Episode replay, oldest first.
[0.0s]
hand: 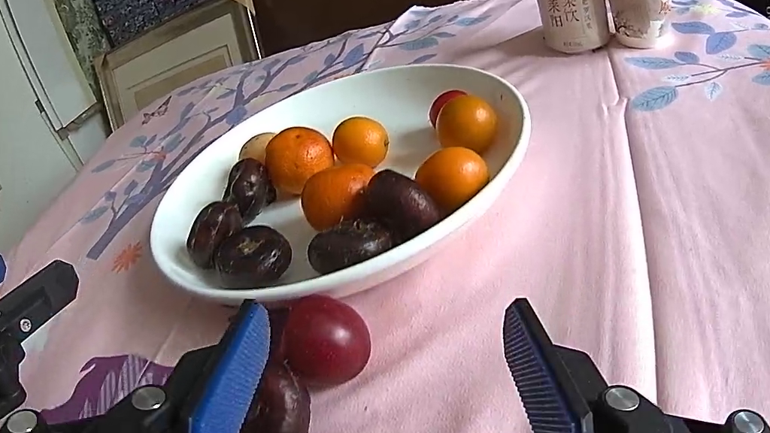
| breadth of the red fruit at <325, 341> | 37 mm |
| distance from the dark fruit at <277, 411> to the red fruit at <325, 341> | 35 mm |
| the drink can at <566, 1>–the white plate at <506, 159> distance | 213 mm |
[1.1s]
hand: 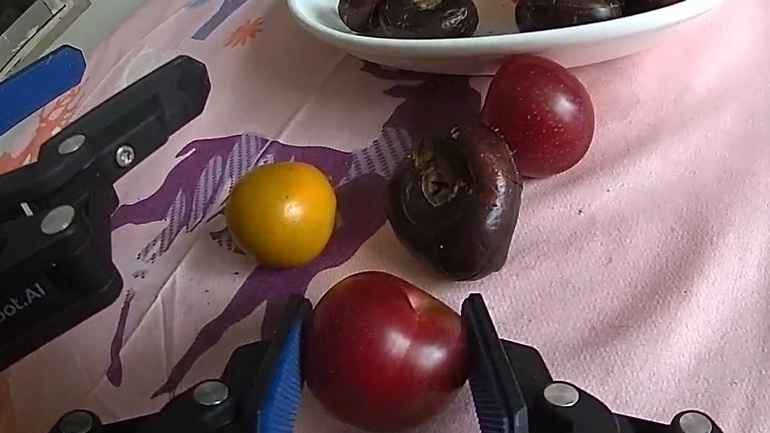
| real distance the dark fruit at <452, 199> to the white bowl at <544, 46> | 59 mm |
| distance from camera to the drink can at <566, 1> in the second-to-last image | 356 mm |
